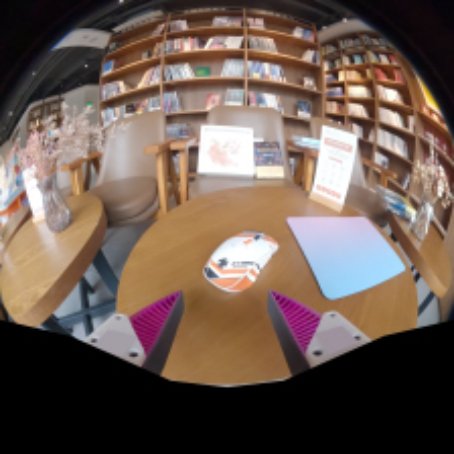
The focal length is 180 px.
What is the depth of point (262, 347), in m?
0.157
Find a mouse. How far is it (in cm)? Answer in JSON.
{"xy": [238, 264], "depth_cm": 21.6}
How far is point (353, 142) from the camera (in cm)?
31.0
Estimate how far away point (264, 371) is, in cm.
13.2
